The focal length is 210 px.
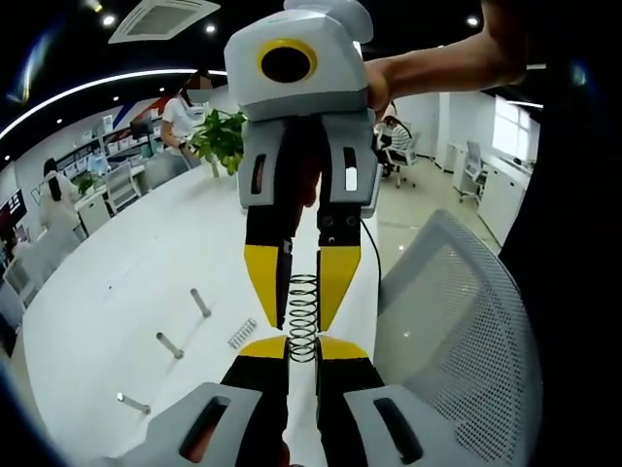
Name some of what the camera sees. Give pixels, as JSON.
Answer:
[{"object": "spring", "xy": [303, 316]}]

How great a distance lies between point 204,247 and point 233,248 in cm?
8.0

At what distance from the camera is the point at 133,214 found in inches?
26.66

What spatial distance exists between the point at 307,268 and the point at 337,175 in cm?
28.4

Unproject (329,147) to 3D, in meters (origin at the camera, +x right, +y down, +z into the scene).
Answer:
(0.013, -0.054, 0.107)

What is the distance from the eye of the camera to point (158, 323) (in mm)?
268

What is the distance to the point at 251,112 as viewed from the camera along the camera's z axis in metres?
0.10

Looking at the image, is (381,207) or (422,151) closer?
(381,207)

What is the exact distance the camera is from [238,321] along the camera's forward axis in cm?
28.4

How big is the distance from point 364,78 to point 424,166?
503.7 cm

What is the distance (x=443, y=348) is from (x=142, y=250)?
694 mm

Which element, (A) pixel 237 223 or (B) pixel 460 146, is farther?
(B) pixel 460 146

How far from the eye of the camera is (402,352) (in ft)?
0.77

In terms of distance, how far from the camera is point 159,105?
12.106ft

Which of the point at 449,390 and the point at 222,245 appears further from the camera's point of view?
the point at 222,245

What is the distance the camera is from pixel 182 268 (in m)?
0.39

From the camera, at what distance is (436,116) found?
3.67m

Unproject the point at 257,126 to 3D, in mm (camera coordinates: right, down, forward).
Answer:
(-32, -73, 113)
